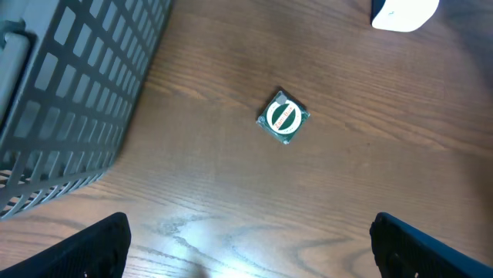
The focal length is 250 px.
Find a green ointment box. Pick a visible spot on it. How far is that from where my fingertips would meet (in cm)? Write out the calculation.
Where the fingertips would meet: pixel (245, 227), depth ≈ 9.5 cm
Green ointment box: pixel (283, 118), depth ≈ 40.4 cm
Forward = object depth − fingertip depth = 40.4 − 9.5 = 30.9 cm
Right of the fingertips ≈ 5.7 cm
Down from the fingertips ≈ -6.7 cm
Total distance = √(forward² + right² + down²) = √(30.9² + 5.7² + (-6.7)²) = 32.1 cm
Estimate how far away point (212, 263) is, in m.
0.402
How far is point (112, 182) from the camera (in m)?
0.400
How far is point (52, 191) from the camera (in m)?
0.233
